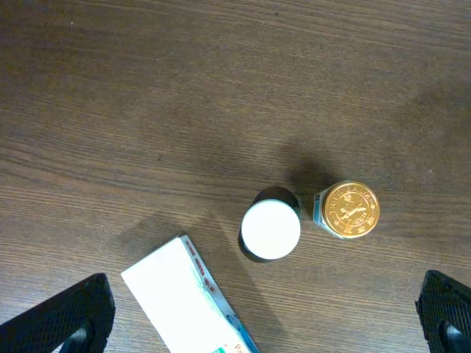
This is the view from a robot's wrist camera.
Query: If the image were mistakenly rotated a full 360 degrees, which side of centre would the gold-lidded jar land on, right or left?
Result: Right.
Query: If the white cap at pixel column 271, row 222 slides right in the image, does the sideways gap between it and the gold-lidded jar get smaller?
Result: Yes.
